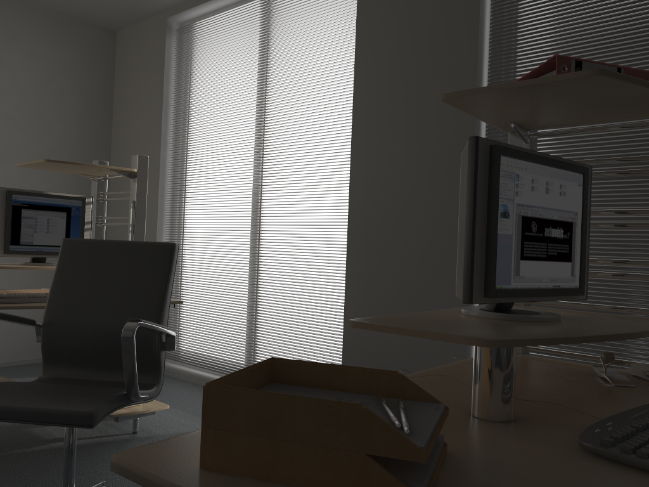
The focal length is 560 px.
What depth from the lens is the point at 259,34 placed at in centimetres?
408

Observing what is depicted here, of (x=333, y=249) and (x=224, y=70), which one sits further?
(x=224, y=70)

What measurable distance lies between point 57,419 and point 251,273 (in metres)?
2.51

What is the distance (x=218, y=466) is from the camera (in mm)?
762

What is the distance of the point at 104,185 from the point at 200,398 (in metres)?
1.56

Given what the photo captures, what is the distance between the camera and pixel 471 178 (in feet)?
4.11

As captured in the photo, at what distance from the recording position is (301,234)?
3.71m

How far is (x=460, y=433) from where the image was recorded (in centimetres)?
97

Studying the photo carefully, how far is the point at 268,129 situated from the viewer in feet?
13.1

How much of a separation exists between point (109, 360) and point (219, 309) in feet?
6.76

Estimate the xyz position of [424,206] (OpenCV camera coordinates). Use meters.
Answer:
(0.54, -0.20, 3.05)

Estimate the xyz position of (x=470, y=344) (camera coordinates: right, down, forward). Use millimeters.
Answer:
(270, 186, 1040)

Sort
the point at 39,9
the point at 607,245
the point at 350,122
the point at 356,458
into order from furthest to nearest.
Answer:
the point at 39,9 > the point at 350,122 > the point at 607,245 > the point at 356,458

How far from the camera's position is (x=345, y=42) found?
3570 millimetres

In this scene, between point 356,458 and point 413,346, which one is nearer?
point 356,458

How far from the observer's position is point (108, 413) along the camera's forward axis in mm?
1760

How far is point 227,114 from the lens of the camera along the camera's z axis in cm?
428

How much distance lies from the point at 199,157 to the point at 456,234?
2.39 m

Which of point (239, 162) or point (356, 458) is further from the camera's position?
point (239, 162)

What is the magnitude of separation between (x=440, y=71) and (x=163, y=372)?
6.79ft

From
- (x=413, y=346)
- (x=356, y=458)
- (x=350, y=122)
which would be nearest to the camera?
(x=356, y=458)

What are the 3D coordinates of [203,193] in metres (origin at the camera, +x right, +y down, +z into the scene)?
(-0.99, -0.41, 4.60)

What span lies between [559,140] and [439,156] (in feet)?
1.98
